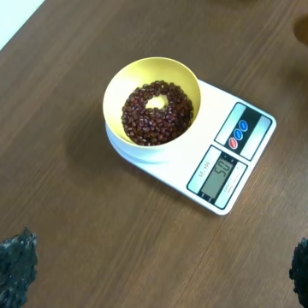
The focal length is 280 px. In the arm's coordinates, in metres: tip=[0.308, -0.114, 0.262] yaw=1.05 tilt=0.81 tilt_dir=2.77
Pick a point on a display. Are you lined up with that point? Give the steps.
Display: pixel (219, 179)
Spot straight below the gripper: (201, 253)
Error right in the picture ~ 0.027 m
Error up in the picture ~ 0.090 m
Picture right, in the arm's axes = (cos(yaw), sin(yaw)) = (cos(1.05), sin(1.05)) = (0.498, 0.867)
Picture up, in the arm's axes = (-sin(yaw), cos(yaw)) = (-0.867, 0.498)
Move = error right * picture right + error up * picture up = 0.027 * (0.498, 0.867) + 0.090 * (-0.867, 0.498) = (-0.065, 0.068) m
Target = tip + move = (0.308, -0.114) + (-0.065, 0.068) = (0.243, -0.046) m
Distance to move = sqrt((-0.065)**2 + 0.068**2) = 0.094 m
Lined up (within 0.02 m)? 0.094 >= 0.02, so no
